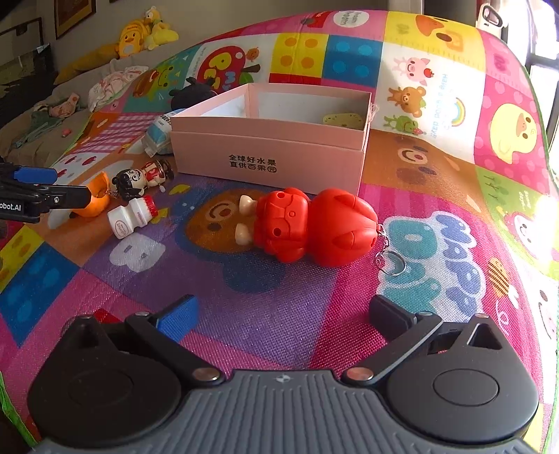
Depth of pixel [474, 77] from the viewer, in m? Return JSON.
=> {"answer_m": 0.302}
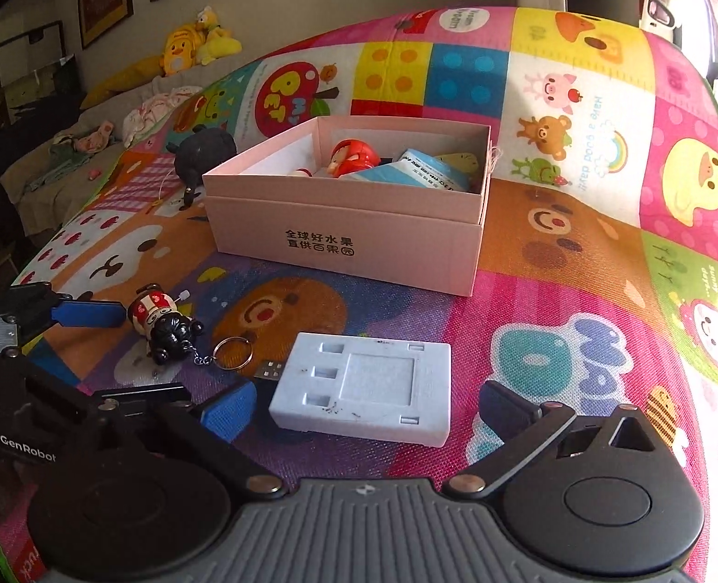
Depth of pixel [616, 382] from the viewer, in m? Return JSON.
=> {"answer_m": 0.141}
